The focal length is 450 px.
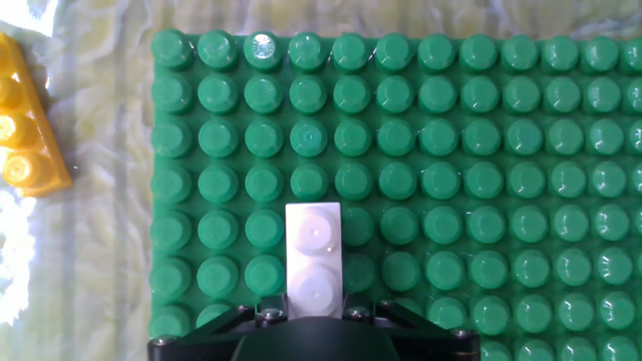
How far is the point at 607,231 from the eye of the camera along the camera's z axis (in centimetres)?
32.9

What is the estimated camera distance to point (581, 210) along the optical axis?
0.330 m

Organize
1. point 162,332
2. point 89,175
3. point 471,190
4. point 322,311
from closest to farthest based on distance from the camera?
1. point 322,311
2. point 162,332
3. point 471,190
4. point 89,175

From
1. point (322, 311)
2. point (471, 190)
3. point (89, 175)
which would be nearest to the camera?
point (322, 311)

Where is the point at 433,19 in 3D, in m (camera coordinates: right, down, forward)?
(0.097, -0.138, 0.399)

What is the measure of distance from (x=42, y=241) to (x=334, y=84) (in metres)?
0.257

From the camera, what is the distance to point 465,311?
1.043 ft

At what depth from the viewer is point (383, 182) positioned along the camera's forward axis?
12.60 inches

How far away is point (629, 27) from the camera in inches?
16.37

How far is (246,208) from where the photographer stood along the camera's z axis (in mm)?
317

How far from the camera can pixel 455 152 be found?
1.094ft

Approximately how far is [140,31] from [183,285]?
0.699ft

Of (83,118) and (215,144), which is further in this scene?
(83,118)

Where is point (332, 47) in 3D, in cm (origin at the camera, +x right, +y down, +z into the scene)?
(0.6, -9.4, 33.0)

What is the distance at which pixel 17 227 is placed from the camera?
0.354m

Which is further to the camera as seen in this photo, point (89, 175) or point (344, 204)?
point (89, 175)

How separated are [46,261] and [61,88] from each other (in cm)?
13.7

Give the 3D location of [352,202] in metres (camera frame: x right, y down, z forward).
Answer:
(0.020, 0.018, 0.321)

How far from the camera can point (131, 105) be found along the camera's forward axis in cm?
37.0

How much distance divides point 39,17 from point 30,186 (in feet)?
0.471

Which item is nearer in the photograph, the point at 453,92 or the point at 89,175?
the point at 453,92

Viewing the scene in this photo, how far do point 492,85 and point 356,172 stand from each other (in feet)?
0.392

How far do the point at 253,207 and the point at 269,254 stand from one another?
0.035 metres
